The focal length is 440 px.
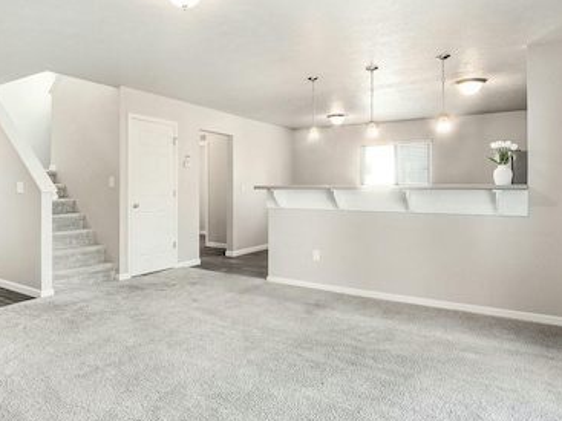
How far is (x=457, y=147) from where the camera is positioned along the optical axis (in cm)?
829

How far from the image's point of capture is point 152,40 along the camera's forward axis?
363 centimetres

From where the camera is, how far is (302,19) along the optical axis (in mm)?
3341

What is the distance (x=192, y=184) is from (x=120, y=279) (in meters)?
1.87

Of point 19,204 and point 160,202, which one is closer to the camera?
point 19,204

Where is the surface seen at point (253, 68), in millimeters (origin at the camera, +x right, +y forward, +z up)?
(-313, 4656, 1517)

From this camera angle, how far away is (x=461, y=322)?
4149mm

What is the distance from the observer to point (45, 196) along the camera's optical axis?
14.2 feet

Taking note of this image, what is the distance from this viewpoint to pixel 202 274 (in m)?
5.76

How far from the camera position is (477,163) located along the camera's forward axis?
26.8 ft

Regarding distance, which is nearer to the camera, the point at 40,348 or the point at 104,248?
the point at 40,348

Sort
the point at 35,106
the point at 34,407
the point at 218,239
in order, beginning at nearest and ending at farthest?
the point at 34,407, the point at 35,106, the point at 218,239

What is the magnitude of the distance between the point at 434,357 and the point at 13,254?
14.1 ft

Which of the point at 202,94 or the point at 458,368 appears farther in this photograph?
the point at 202,94

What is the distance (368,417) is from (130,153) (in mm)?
4080

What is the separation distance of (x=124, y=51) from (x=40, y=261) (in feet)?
7.62

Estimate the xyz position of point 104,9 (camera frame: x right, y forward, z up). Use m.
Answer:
(-1.26, 2.95, 1.43)

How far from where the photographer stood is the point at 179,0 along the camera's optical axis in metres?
2.57

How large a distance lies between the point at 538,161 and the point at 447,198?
30.8 inches

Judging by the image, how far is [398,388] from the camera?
2.73m

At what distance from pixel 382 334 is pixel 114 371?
81.5 inches

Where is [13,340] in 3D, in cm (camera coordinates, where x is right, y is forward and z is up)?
(-202, 312, -98)

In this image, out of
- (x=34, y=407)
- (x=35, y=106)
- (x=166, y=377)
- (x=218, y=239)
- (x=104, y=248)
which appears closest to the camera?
(x=34, y=407)
